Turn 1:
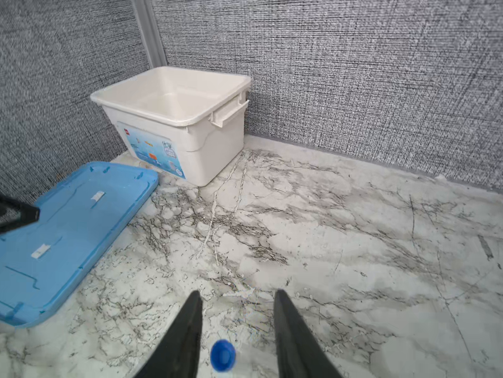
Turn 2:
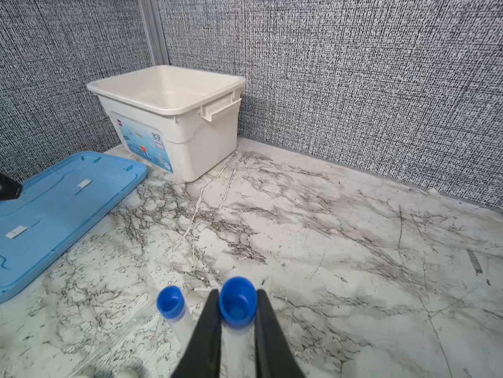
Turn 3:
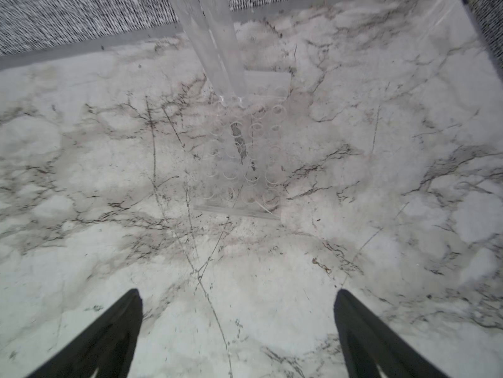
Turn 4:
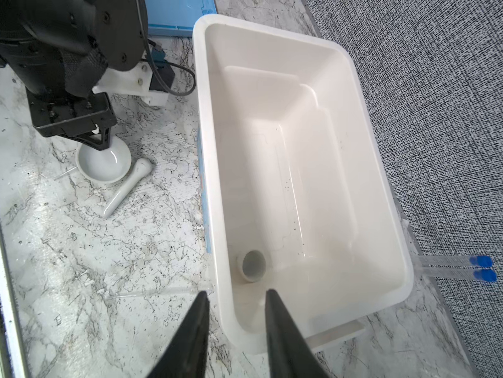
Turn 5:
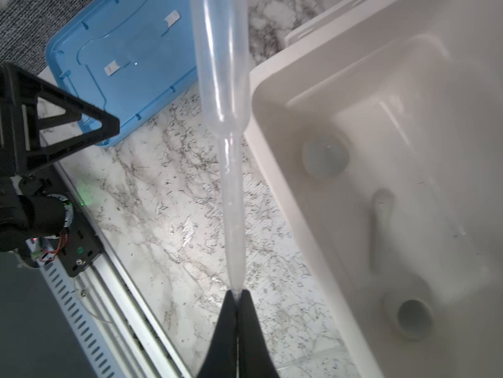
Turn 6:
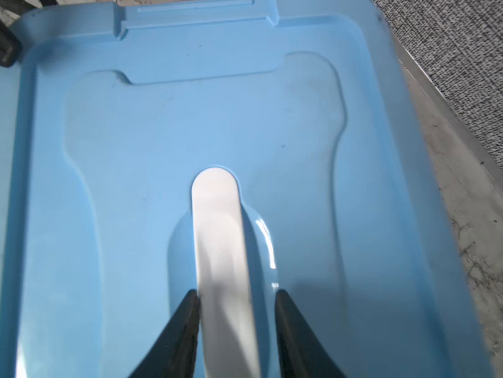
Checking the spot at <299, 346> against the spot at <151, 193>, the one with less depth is the spot at <299, 346>.
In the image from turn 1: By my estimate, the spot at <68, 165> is 21.7in from the camera.
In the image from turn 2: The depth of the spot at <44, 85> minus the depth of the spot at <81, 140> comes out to -4.1in.
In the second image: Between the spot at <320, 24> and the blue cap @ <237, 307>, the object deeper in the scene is the spot at <320, 24>.
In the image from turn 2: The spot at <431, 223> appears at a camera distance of 15.7in.
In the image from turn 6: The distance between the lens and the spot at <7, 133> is 4.2in.
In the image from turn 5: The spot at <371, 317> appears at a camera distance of 12.1in.
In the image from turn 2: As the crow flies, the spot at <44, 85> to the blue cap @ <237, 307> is 27.3in.
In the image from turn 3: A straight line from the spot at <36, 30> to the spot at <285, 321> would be 17.5in long.
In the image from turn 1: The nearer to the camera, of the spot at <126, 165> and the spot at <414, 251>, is the spot at <414, 251>.
